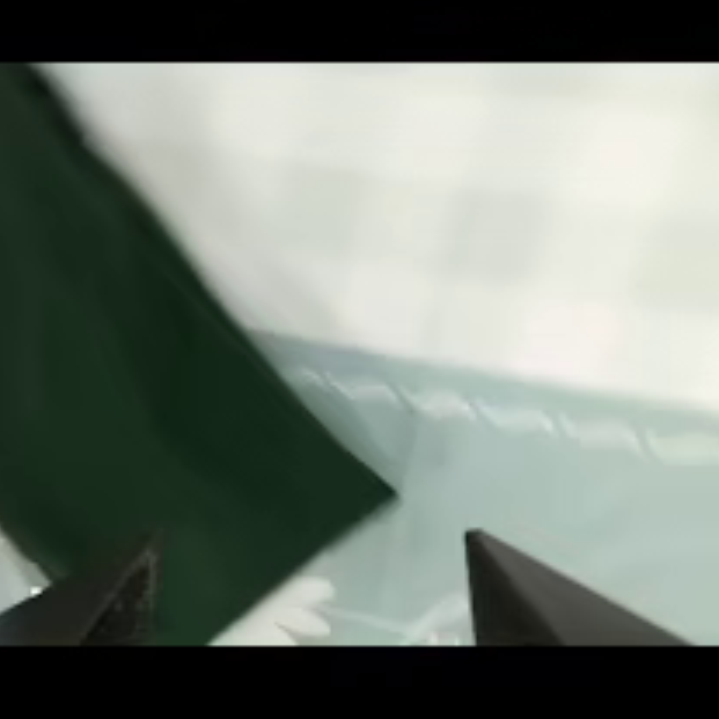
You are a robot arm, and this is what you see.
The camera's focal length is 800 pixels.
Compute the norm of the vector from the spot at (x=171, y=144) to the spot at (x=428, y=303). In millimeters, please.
138 millimeters.
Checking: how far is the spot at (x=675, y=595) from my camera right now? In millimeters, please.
349 millimeters.
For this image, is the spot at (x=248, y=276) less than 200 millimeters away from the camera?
No.
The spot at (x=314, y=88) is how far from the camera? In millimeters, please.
348 millimeters.
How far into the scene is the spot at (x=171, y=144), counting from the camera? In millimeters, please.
365 millimeters.
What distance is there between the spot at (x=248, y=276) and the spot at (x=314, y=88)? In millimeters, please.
87 millimeters.
